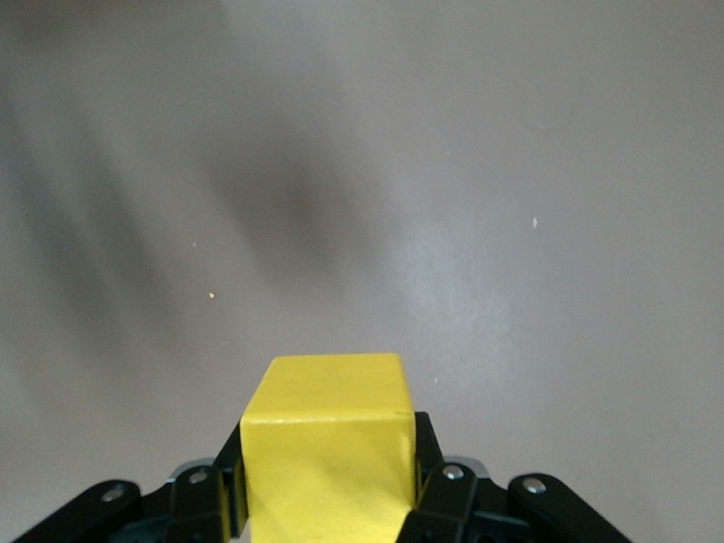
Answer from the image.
<question>Locate the block and estimate the distance from the camera (inches).</question>
<answer>(327, 424), 5 in</answer>
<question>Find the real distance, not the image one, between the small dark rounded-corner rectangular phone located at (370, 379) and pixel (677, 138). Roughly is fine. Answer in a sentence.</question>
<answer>I don't see a small dark rounded-corner rectangular phone.</answer>
